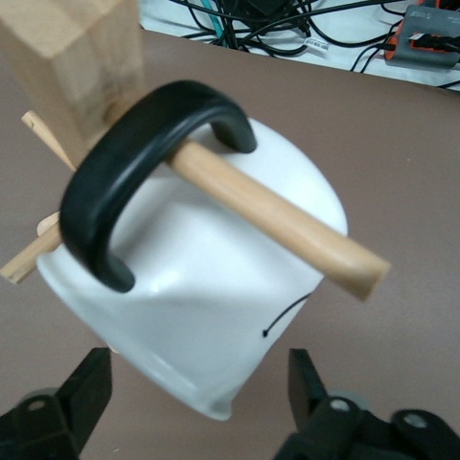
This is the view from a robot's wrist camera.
[INFO] offset to the cup located at (201, 298), gripper frame: right 0 inches, up 2 inches, back 2 inches
